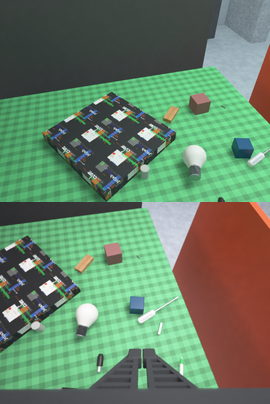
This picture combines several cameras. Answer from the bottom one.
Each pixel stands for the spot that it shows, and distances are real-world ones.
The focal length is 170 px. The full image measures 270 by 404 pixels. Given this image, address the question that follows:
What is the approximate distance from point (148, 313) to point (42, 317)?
27.3 cm

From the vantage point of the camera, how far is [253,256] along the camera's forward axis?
0.502 m

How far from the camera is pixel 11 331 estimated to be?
0.400 meters

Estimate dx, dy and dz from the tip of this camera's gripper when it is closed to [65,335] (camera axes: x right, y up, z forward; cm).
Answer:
(-18.3, -4.2, 29.6)

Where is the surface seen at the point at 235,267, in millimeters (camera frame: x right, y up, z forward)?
(346, 122, 579)

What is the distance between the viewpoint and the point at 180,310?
18.62 inches

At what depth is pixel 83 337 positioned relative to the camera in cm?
39.9

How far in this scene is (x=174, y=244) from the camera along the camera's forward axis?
1.528 metres

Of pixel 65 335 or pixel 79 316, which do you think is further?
pixel 65 335

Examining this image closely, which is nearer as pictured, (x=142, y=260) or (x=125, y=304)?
(x=125, y=304)

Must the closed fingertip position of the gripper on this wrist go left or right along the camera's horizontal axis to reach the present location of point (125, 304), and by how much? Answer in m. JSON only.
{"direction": "left", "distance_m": 0.031}

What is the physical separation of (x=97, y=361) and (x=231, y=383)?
647 mm

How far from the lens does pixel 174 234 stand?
1579 mm

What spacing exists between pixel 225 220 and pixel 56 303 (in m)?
0.608

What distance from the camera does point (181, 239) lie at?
5.109ft

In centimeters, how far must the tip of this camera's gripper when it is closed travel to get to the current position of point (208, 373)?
34.6

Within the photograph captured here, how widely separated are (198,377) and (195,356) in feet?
0.164

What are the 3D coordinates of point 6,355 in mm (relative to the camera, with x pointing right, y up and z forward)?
(-310, -126, 407)

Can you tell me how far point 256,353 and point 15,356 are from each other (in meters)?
0.715

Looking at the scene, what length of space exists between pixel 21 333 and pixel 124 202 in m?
0.627

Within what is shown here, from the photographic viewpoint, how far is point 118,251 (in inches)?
19.48

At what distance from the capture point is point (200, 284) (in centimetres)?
82.2

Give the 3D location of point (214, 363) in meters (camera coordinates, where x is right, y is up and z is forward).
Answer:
(0.398, -0.304, 0.841)

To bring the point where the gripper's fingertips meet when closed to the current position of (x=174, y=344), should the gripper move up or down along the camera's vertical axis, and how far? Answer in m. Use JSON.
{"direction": "down", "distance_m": 0.066}

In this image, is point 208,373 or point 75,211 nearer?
point 208,373

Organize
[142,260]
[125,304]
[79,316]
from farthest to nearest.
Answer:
[142,260] → [125,304] → [79,316]

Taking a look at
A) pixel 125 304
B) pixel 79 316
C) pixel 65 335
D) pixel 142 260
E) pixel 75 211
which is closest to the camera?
pixel 79 316
